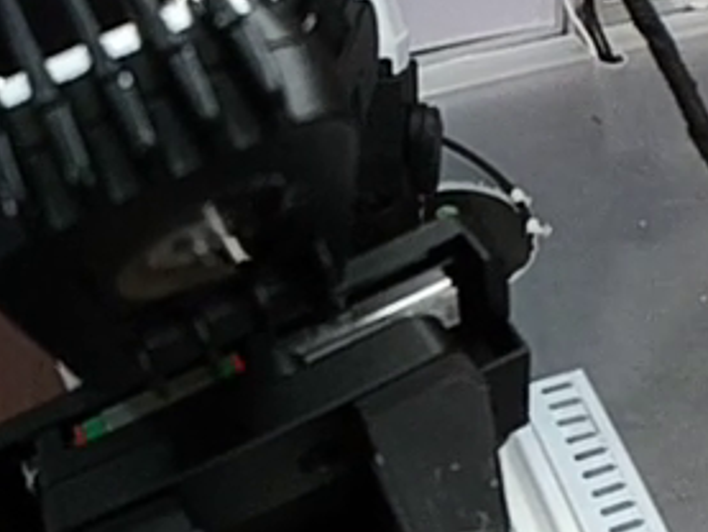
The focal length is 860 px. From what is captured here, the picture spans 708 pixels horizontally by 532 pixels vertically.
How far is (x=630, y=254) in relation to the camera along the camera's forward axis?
0.52 meters

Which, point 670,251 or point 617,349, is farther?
point 670,251

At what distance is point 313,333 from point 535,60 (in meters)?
0.58

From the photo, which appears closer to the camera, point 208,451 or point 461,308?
point 208,451

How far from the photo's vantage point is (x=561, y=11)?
0.69 meters

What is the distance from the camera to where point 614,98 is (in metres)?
0.63

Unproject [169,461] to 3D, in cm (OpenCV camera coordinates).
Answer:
(-2.8, 3.0, 12.9)

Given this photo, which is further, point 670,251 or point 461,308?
point 670,251

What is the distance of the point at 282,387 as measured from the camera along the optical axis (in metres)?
0.14

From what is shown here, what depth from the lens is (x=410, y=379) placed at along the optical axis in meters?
0.14

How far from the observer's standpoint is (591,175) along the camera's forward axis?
0.57 meters

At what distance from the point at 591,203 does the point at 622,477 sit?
203 mm

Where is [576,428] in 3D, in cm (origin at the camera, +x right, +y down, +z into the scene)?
(11.6, 8.2, 43.2)

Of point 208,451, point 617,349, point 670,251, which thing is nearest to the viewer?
point 208,451

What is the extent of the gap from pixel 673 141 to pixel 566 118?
3.17 inches

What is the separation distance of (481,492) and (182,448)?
0.05 metres

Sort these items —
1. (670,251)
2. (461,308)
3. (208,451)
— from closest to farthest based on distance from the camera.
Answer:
1. (208,451)
2. (461,308)
3. (670,251)

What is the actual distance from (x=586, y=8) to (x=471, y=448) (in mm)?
624

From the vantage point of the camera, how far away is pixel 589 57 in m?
0.67

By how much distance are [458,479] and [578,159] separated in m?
0.49

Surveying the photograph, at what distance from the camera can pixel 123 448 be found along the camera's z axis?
0.13 m

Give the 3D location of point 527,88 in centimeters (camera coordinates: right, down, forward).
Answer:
(13.5, -13.5, 64.7)

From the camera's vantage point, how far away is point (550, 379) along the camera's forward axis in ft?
1.49
